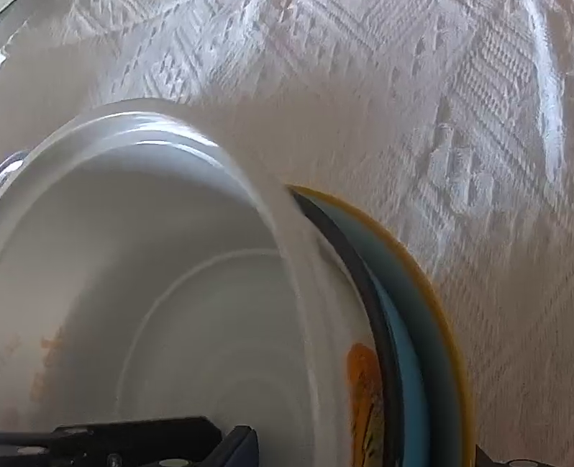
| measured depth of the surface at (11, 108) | 42.8 centimeters |
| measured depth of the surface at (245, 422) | 14.1 centimeters |
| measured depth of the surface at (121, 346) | 15.5 centimeters |
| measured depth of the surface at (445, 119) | 21.6 centimeters |
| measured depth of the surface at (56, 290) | 14.4 centimeters |
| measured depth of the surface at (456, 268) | 18.8 centimeters |
